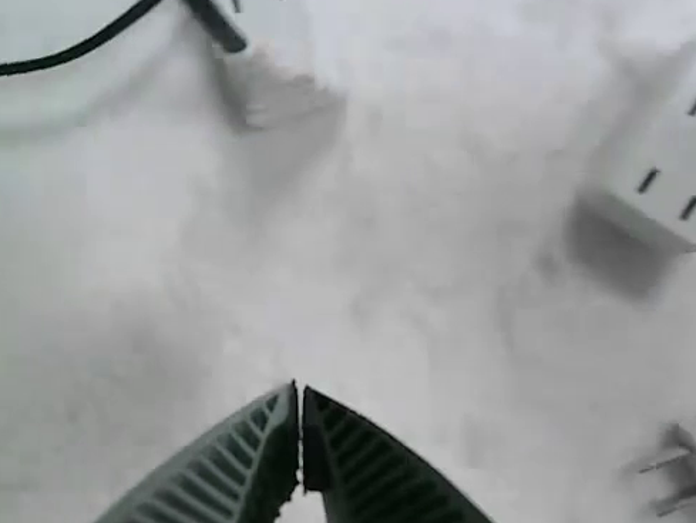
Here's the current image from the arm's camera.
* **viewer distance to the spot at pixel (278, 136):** 19 centimeters
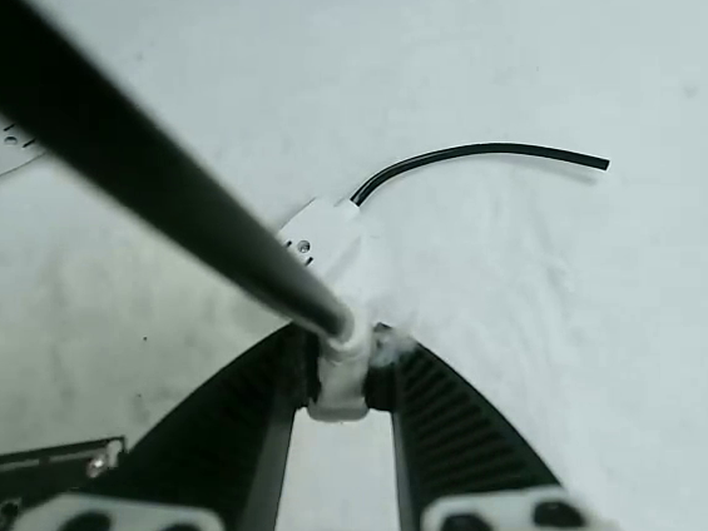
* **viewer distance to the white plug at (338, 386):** 12 centimeters
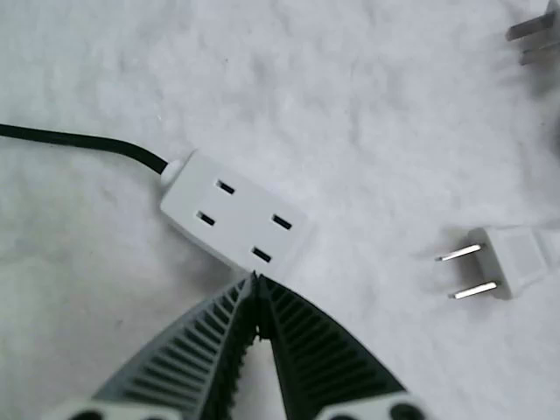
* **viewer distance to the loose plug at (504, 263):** 12 centimeters
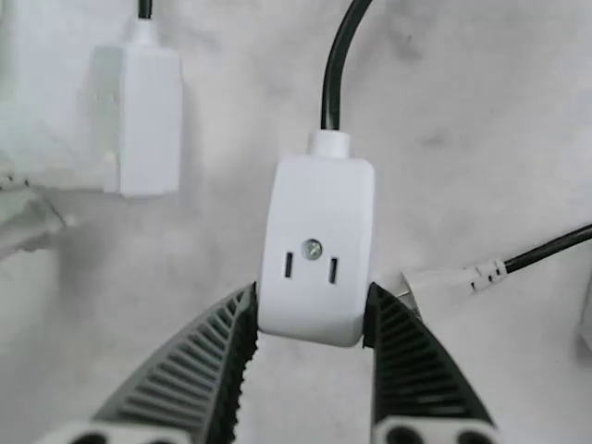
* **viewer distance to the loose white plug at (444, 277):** 17 centimeters
